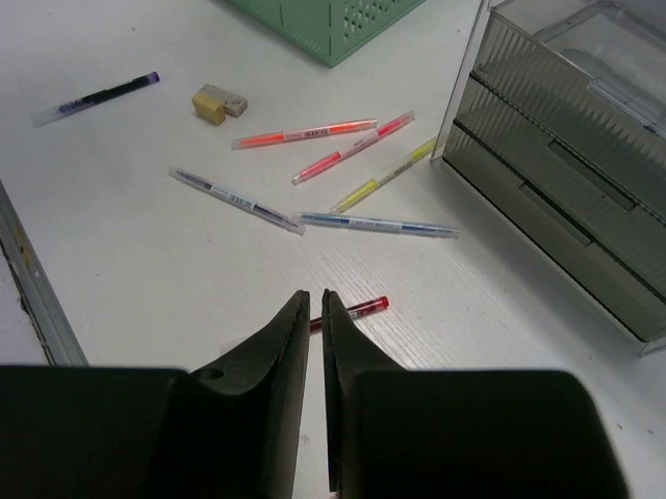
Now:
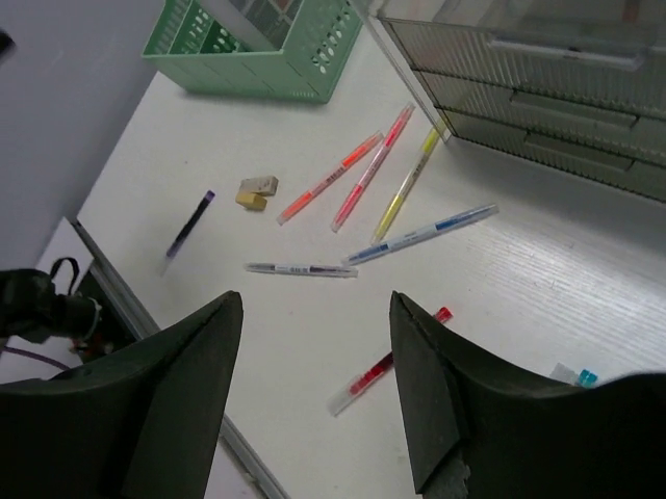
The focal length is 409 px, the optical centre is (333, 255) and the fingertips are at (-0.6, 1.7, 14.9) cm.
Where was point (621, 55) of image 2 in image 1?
out of view
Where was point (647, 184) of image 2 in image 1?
[586, 267]
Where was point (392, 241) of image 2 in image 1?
[355, 219]
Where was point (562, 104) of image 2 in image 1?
[586, 170]
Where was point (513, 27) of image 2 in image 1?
[611, 82]
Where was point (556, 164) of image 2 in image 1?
[517, 221]
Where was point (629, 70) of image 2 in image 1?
out of view
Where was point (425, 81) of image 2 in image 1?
[469, 91]
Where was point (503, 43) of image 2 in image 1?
[600, 89]
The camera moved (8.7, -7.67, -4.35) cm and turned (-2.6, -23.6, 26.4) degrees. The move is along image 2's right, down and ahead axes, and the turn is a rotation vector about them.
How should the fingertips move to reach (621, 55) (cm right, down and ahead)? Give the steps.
Same point in image 1: out of view, so can't triangulate
Estimated depth ≈ 17.2 cm
Right of the camera ≈ 12.3 cm
Down from the camera ≈ -8.6 cm
From the fingertips = (right, down, depth) − fingertips = (12.3, -8.6, 17.2) − (-0.6, 1.7, 14.9) = (12.9, -10.3, 2.3) cm
Between the fingers? no
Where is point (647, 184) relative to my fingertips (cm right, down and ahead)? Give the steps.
Same point in image 1: (586, 267)
Lens distortion: small
Corrected for the turn = (586, 267) rotated by (2.6, 23.6, -26.4) degrees = (878, 29)
Disparity in x = 878 − 647 = 231 px
Pixels from centre = 878 − 333 = 545 px
Depth = (focal length × move right − pixels from centre × move ahead) / disparity = (409 × 8.7 − 545 × (-4.35)) / 231 = (3558.3 − (-2370.75)) / 231 = 5929.05 / 231 = 25.7 cm
Right of the camera ≈ 20.1 cm
Down from the camera ≈ -4.5 cm
From the fingertips = (right, down, depth) − fingertips = (20.1, -4.5, 25.7) − (-0.6, 1.7, 14.9) = (20.7, -6.2, 10.8) cm
Between the fingers? no
